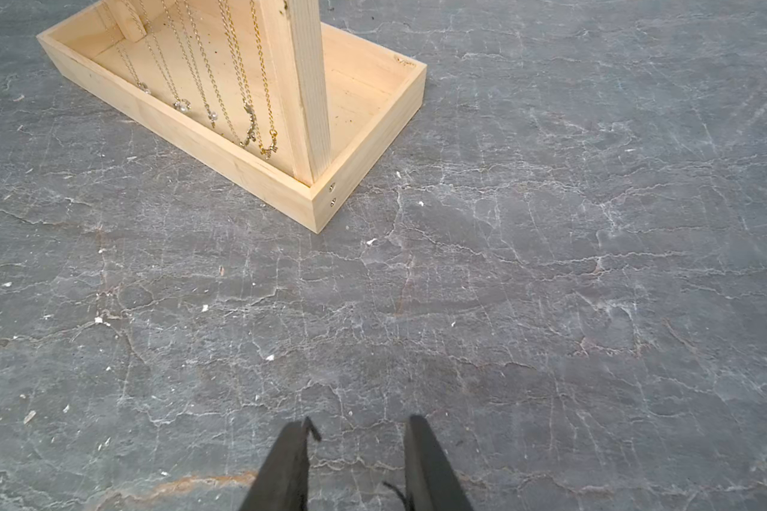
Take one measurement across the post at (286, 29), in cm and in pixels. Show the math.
Physical span: about 2.7 cm
Endpoints: (265, 32), (321, 25)
Span in pixels = sqrt((321 - 265)^2 + (32 - 25)^2) = 56 px
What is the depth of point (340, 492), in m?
0.20
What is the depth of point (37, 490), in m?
0.20
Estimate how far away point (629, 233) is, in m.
0.28
